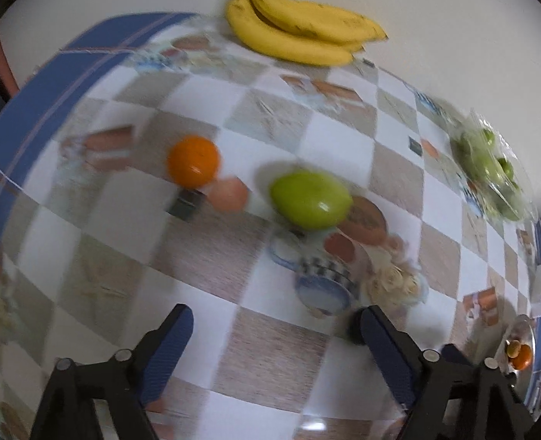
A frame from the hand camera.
Query: What is the Euclidean distance between the surface at (246, 201) and the surface at (211, 215)? (in millimeters) No need to be exact. Answer in JSON.
Result: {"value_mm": 27}
Query: the depth at the surface at (219, 261)? (in millimeters) No need to be exact. Answer in JSON.
Result: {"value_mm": 153}
Query: The surface at (223, 236): more than 100 mm from the lens or not? Answer in JSON.
Result: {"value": true}
Query: The surface at (443, 115) or the surface at (211, 215): which one is farther away from the camera? Answer in JSON.
Result: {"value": "surface at (443, 115)"}
Query: How much extra depth does the surface at (246, 201) have over the surface at (160, 300)? (in millimeters) No need to be exact. Answer in JSON.
Result: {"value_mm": 35}
Query: For this image, determine the depth of the surface at (435, 169). (in millimeters) No need to be exact. Answer in JSON.
Result: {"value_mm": 226}
